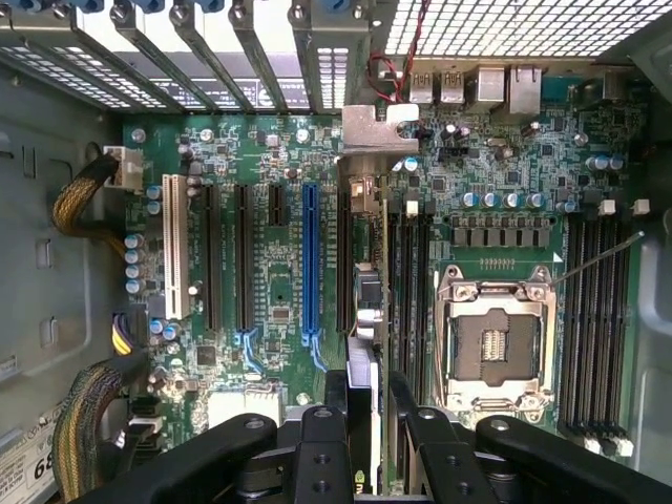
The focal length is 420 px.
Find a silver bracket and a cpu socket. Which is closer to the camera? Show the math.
Silver bracket: at (196, 44), depth ~ 15.4 cm
Cpu socket: at (496, 326), depth ~ 25.7 cm
Comparison: 15.4 < 25.7
Closer to the camera: silver bracket
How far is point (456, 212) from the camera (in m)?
0.25
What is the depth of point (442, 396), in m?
0.26
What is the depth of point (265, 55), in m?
0.17
